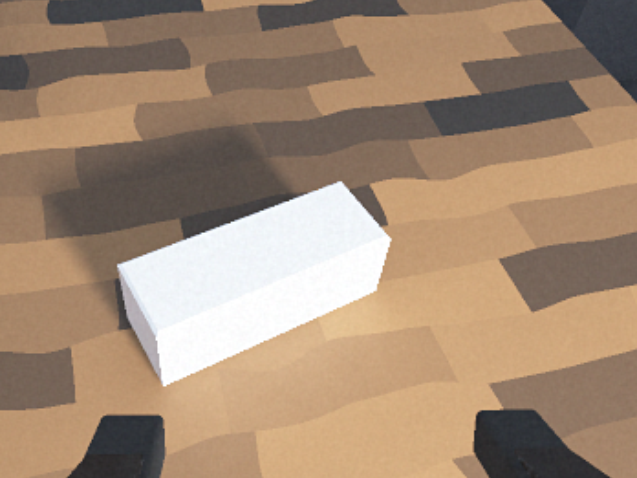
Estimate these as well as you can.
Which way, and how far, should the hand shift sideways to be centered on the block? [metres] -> 0.010 meters to the left
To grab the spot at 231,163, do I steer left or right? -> left
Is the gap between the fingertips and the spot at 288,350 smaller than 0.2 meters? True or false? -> true
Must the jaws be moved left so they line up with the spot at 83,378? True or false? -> true
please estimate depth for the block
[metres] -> 0.202 meters
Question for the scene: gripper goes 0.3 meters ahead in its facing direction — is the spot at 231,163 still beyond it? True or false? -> false
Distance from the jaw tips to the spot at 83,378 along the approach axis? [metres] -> 0.106 meters
